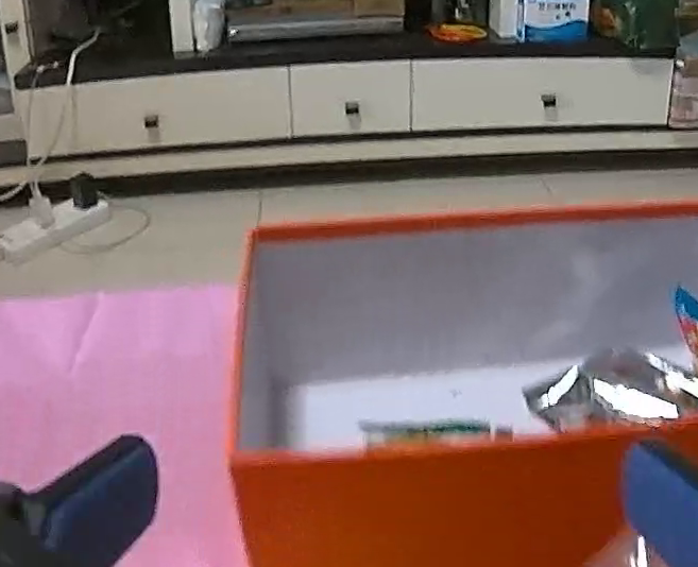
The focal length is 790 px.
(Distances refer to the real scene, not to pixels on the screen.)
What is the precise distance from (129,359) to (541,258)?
250 mm

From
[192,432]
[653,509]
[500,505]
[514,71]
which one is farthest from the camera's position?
[514,71]

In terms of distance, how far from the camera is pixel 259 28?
153.7 centimetres

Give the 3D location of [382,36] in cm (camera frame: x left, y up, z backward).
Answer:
(-6.6, 50.2, -155.6)

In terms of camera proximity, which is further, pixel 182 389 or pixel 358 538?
pixel 182 389

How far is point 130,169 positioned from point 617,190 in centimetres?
100.6

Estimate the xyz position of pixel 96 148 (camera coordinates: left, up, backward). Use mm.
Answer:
(522, 273, -1552)

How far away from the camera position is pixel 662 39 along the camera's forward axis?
4.853ft

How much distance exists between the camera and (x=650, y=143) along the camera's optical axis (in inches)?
63.17

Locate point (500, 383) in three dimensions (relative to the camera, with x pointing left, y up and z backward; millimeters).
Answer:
(-83, -55, -426)

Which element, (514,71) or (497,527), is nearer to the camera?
(497,527)

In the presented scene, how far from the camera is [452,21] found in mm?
1564

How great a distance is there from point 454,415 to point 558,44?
1.289 m

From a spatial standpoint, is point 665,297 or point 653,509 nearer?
point 653,509

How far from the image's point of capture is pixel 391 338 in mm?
422

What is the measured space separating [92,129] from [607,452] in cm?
146.8

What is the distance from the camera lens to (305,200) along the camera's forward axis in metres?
1.578

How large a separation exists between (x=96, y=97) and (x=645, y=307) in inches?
52.38

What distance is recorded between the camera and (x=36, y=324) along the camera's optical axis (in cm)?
50.4

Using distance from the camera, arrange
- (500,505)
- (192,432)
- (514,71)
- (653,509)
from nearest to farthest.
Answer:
(653,509), (500,505), (192,432), (514,71)

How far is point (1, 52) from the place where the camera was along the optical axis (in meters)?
1.600

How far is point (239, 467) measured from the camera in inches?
9.74

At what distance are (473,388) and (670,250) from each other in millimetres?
132
